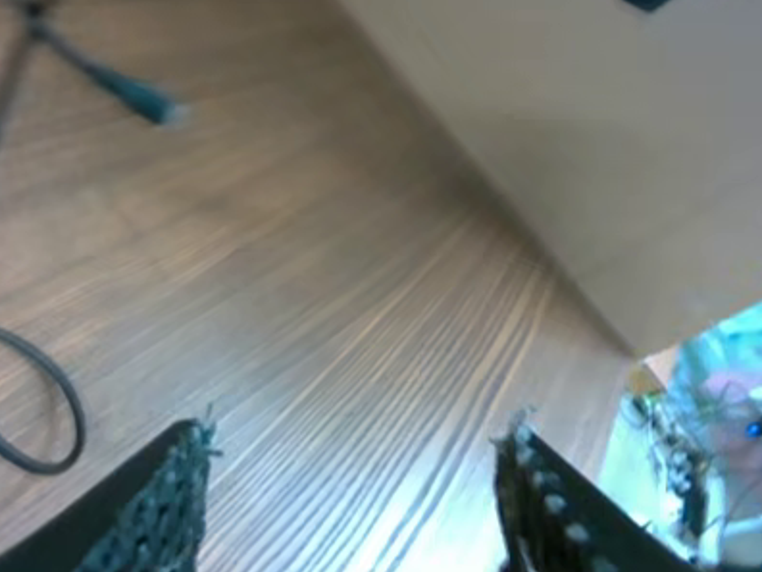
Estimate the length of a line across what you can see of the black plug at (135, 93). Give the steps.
Actual span ~ 8.2 cm
Endpoints: (92, 68), (179, 120)
Span in the image = sqrt((179 - 92)**2 + (120 - 68)**2) = 101 px
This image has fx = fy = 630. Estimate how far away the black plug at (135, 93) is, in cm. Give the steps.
Distance from the camera = focal length * actual span / span in the image = 630 * 8.2 / 101 = 51.1 cm
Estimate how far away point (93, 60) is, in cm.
52.6
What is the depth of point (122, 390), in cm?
39.8
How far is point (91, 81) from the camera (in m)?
0.513
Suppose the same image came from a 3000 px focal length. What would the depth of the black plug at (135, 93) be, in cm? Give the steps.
Distance from the camera = focal length * actual span / span in the image = 3000 * 8.2 / 101 = 243.6 cm
